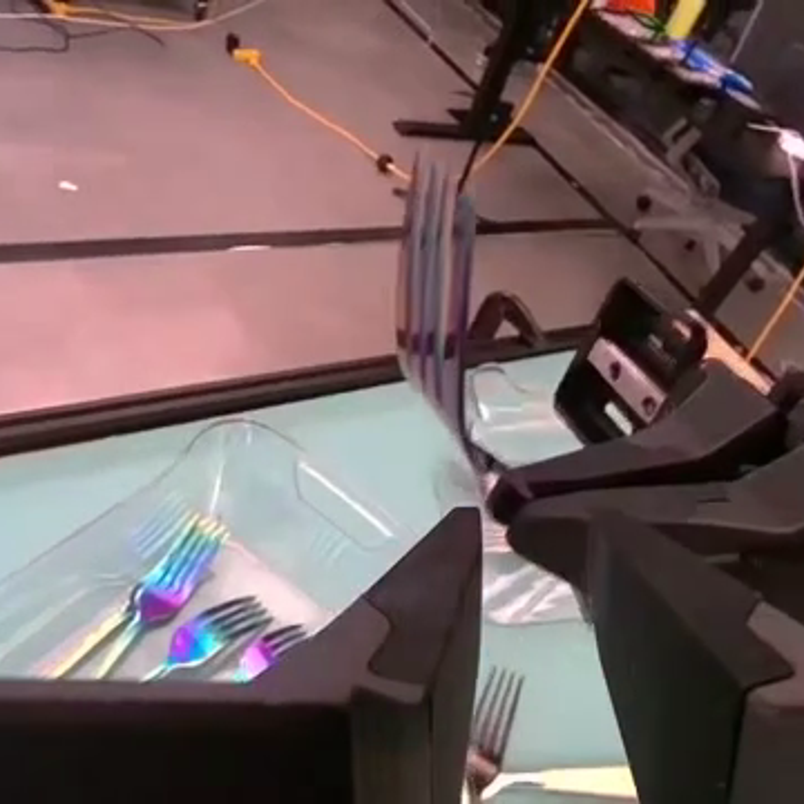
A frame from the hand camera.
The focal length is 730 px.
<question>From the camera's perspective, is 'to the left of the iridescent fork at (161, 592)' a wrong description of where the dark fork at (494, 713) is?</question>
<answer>Yes</answer>
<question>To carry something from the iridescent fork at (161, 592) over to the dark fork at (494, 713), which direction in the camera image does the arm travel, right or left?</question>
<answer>Right</answer>
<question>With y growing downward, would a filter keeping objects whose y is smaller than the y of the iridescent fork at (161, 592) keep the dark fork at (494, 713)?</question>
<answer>No</answer>
